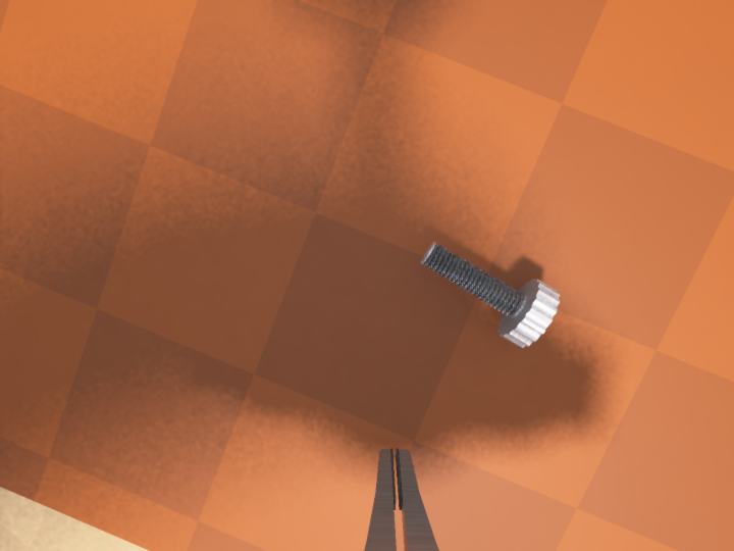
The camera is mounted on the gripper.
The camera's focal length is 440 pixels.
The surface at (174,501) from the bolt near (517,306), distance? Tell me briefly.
A string stretched from the surface at (174,501) to the bolt near (517,306) would measure 131 millimeters.
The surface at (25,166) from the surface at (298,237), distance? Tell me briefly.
A string stretched from the surface at (25,166) to the surface at (298,237) would measure 91 millimeters.
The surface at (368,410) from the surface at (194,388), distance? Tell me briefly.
A string stretched from the surface at (368,410) to the surface at (194,388) would measure 58 millimeters.
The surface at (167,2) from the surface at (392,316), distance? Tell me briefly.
A string stretched from the surface at (167,2) to the surface at (392,316) would measure 118 millimeters.
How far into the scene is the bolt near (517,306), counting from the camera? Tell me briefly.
The bolt near (517,306) has a depth from the camera of 123 millimeters.
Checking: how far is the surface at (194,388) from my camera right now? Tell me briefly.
The depth of the surface at (194,388) is 145 millimeters.
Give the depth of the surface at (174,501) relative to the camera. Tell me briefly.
The z-distance from the camera to the surface at (174,501) is 149 millimeters.
